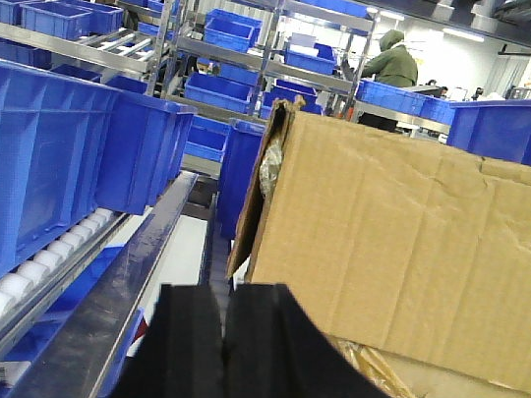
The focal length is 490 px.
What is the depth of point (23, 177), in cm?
37.3
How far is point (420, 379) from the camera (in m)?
0.360
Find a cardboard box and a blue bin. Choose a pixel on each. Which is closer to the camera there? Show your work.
Cardboard box: pixel (401, 240), depth ≈ 34.9 cm
Blue bin: pixel (246, 135), depth ≈ 65.3 cm
Depths: 34.9 < 65.3
Answer: cardboard box
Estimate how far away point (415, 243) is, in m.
0.348
